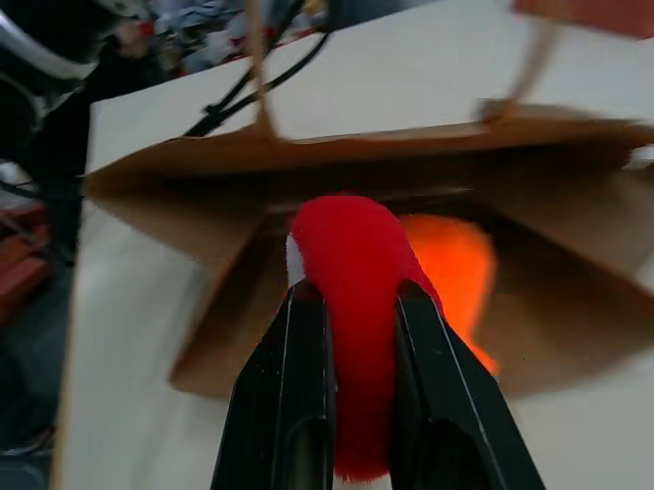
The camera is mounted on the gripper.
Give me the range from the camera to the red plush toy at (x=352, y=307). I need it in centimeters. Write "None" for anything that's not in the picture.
~7.2 cm.
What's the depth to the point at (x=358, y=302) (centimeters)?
~7.3 cm.
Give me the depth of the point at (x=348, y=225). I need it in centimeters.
~9.1 cm.
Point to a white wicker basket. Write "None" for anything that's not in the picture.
None
